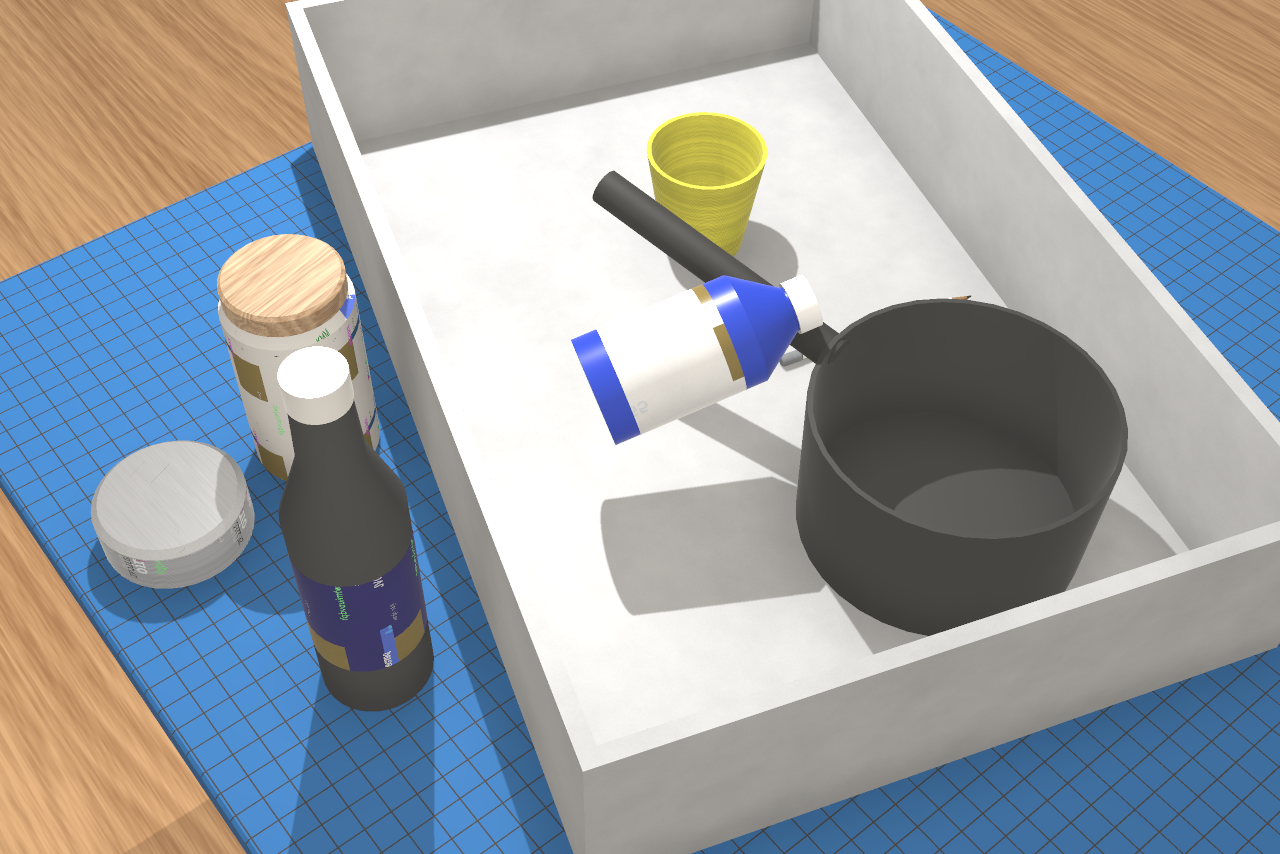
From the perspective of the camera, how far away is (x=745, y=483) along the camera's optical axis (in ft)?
2.952

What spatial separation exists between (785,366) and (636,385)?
0.184 m

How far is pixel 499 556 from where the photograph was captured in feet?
2.362

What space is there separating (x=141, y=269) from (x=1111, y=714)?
671mm

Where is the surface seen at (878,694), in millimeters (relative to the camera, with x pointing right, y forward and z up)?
(109, 696, -122)

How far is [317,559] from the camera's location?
2.293ft

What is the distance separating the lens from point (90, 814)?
4.887ft

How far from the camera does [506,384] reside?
94.9cm

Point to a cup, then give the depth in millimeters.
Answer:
(708, 163), 1027 millimeters

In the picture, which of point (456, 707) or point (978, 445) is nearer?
point (456, 707)

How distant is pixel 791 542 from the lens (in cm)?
87.2

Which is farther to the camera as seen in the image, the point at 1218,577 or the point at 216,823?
the point at 216,823

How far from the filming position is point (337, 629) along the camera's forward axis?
0.743m

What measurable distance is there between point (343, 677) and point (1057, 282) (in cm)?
48.6

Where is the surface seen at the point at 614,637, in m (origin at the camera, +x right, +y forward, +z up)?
(-0.014, 0.829, -0.115)

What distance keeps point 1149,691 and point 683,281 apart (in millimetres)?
393

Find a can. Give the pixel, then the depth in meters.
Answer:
(173,514), 0.840 meters

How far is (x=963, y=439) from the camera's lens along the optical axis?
0.919m

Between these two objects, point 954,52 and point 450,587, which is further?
point 954,52
